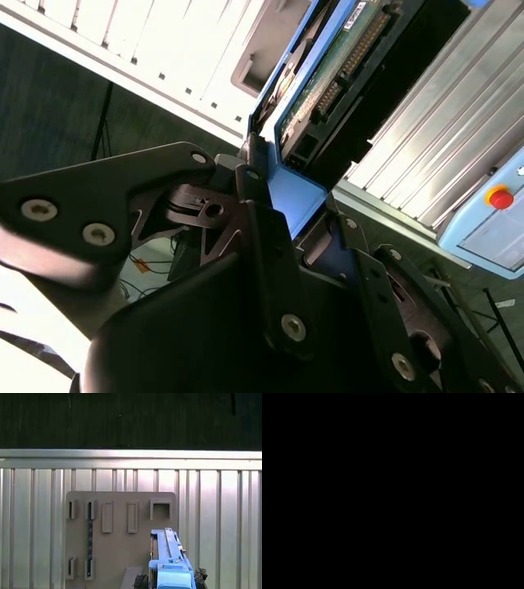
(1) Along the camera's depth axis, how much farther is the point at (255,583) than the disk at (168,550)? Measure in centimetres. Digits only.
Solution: 28.3
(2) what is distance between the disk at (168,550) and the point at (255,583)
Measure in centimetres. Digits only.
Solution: 37.7
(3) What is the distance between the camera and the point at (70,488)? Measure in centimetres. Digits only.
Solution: 49.6
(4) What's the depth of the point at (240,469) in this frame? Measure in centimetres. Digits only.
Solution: 46.1
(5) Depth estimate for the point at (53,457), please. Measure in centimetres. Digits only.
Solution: 49.7
